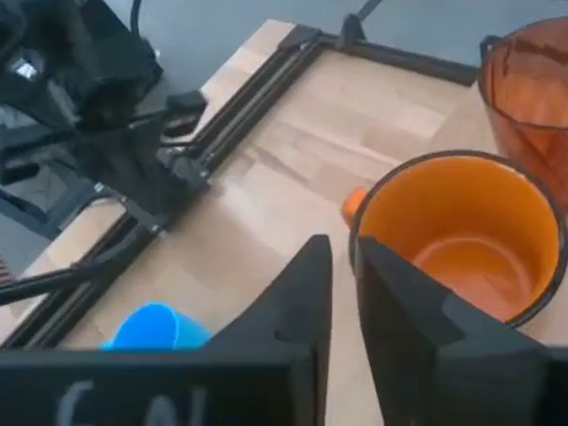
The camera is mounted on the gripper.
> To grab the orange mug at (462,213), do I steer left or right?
Right.
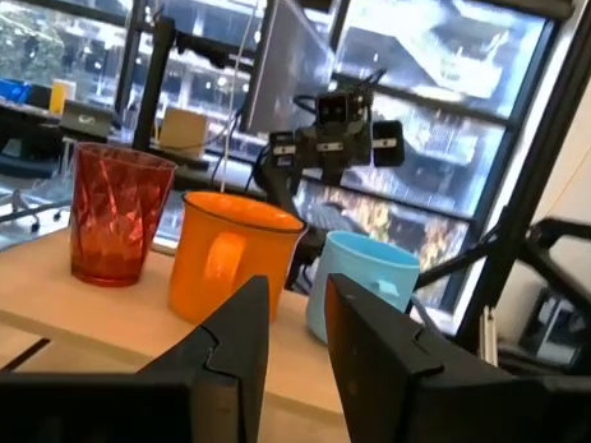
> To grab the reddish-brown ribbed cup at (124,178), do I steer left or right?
Left.
